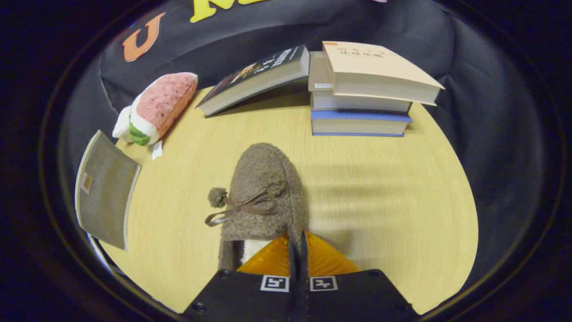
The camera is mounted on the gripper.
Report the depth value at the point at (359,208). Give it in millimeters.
176 millimeters.

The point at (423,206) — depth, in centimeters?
15.3 centimeters.

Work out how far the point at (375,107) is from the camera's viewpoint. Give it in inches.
8.0 inches.

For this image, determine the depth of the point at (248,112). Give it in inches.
13.3 inches.

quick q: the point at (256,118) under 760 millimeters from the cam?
Yes.

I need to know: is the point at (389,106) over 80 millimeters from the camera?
Yes.

